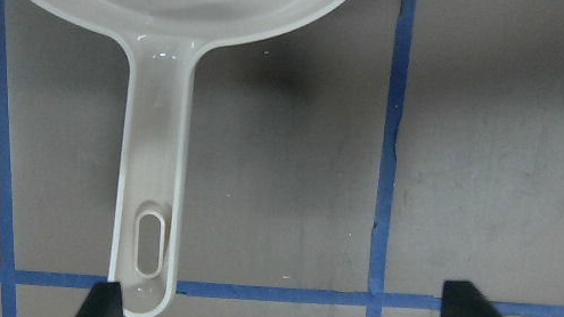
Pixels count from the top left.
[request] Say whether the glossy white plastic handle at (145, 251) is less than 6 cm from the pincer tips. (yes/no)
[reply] No
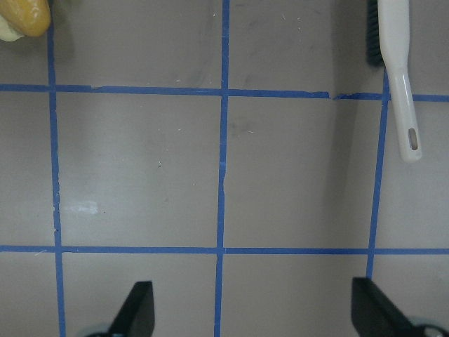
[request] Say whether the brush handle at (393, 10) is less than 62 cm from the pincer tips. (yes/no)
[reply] Yes
